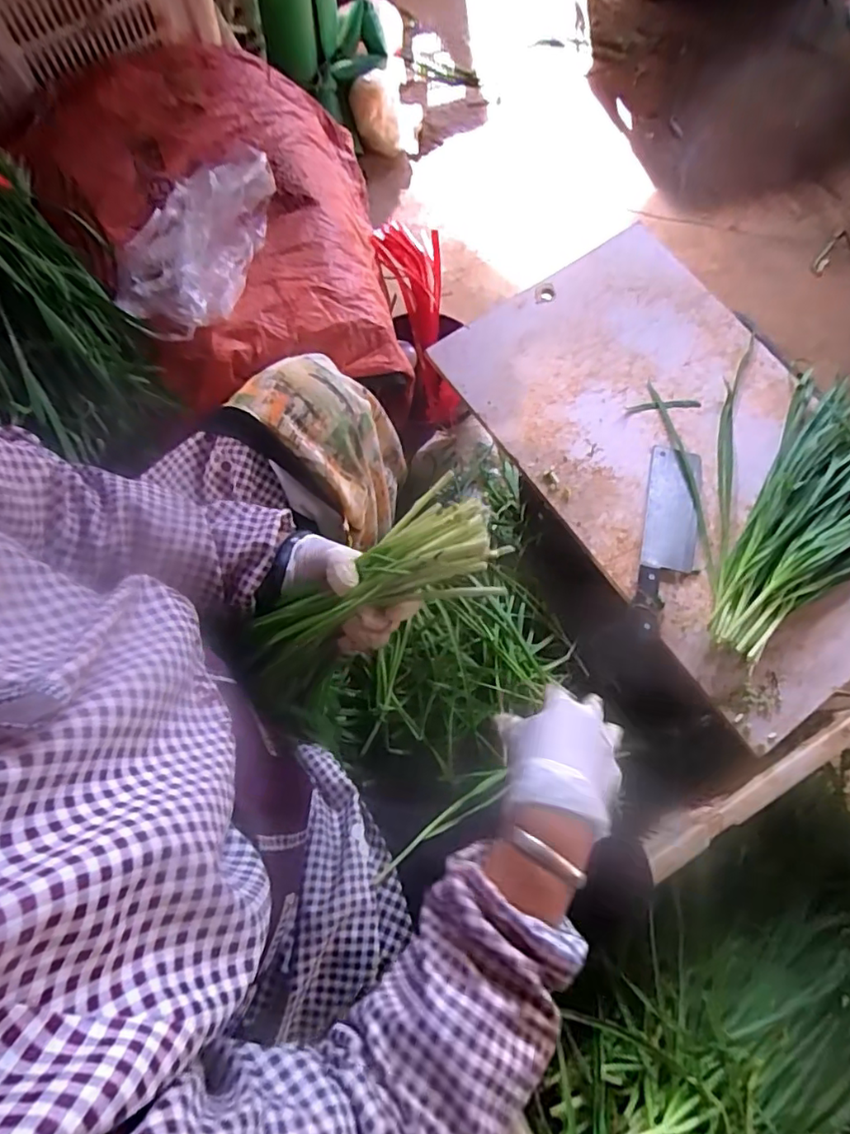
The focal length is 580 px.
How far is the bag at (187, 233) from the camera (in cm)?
62.5
